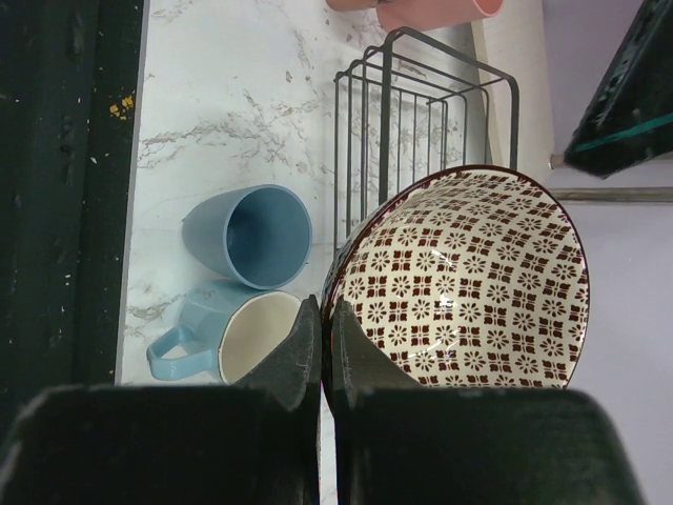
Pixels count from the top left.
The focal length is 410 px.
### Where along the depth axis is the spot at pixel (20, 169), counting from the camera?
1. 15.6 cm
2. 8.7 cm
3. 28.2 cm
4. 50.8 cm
3

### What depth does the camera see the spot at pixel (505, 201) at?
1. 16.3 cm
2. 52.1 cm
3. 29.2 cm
1

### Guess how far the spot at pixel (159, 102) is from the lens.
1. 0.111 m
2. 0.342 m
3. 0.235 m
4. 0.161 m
2

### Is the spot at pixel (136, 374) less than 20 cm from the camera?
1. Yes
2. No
2

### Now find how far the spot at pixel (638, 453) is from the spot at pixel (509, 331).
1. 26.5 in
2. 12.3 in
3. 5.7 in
1

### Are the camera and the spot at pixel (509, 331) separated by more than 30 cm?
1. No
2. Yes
1

